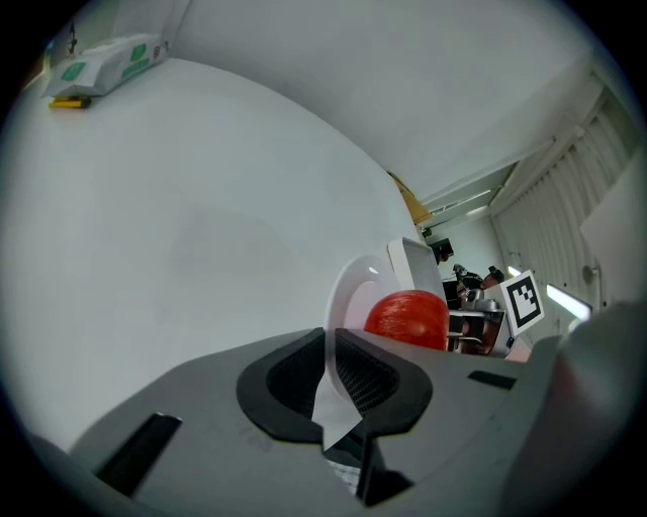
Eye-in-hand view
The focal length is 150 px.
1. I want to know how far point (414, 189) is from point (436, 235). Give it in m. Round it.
I get 4.04 m.
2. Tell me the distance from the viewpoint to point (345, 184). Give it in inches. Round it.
I'd say 11 in.
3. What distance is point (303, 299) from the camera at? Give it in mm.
About 139 mm from the camera.
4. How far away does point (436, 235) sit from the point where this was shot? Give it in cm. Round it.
About 412 cm from the camera.
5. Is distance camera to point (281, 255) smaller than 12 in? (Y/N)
Y
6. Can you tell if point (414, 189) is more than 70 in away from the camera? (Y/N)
N
